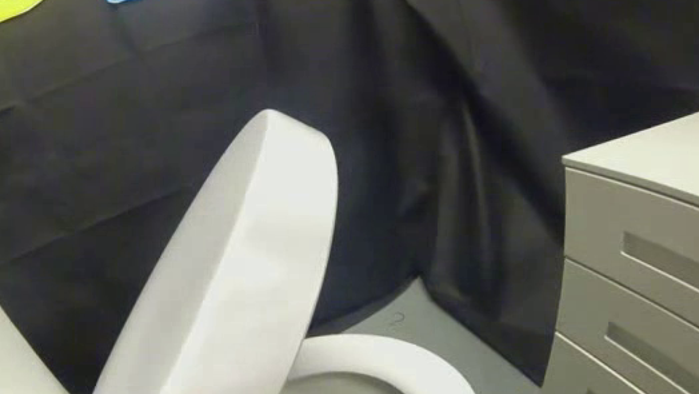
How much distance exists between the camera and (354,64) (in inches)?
44.14

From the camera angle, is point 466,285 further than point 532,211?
Yes

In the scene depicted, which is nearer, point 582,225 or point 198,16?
point 582,225

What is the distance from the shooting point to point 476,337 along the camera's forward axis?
0.985 metres

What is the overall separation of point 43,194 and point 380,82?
2.966ft

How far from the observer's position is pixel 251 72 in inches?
39.24

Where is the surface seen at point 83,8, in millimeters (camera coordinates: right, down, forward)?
(-586, -554, 816)

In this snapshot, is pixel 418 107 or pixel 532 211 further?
pixel 418 107

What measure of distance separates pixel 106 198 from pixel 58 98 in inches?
11.59

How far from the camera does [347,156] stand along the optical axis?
112.1 centimetres

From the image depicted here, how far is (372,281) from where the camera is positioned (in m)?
1.200

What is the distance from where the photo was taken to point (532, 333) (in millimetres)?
979

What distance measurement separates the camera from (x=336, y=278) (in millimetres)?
1137

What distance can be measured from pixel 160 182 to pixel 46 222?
0.283 metres

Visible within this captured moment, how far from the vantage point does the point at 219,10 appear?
95.8cm

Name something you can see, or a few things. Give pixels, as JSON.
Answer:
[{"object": "lid", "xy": [226, 301]}]

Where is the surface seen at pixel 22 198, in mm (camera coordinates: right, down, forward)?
(-704, -26, 765)

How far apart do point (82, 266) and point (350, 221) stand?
26.56 inches
